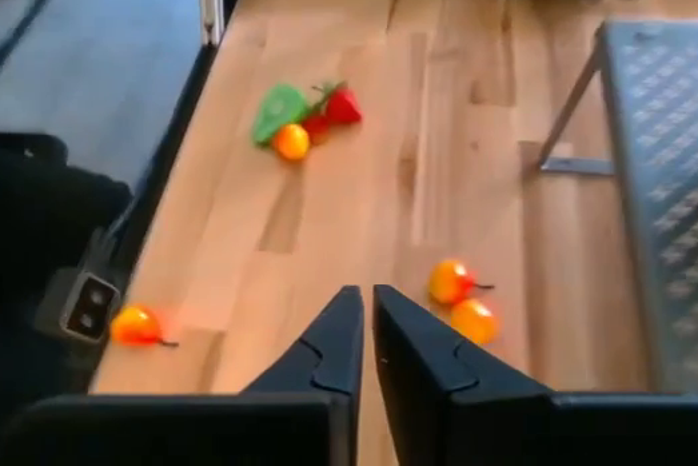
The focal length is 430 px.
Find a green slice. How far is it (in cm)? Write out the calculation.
Location: (283, 111)
Opposite edges: (254, 126), (301, 94)
Size in pixels = sqrt((301 - 254)^2 + (126 - 94)^2) = 57 px
True size: about 5.5 cm
Distance = focal length * true size / size in pixels = 430 * 5.5 / 57 = 41.5 cm
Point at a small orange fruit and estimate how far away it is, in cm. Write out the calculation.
Location: (291, 143)
Opposite edges: (279, 129), (305, 155)
Size in pixels = sqrt((305 - 279)^2 + (155 - 129)^2) = 37 px
True size: about 3.2 cm
Distance = focal length * true size / size in pixels = 430 * 3.2 / 37 = 37.2 cm
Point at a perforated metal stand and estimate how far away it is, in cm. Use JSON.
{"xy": [585, 166], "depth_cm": 36.5}
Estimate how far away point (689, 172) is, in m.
0.203
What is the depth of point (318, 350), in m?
0.070
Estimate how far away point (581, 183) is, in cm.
36.0
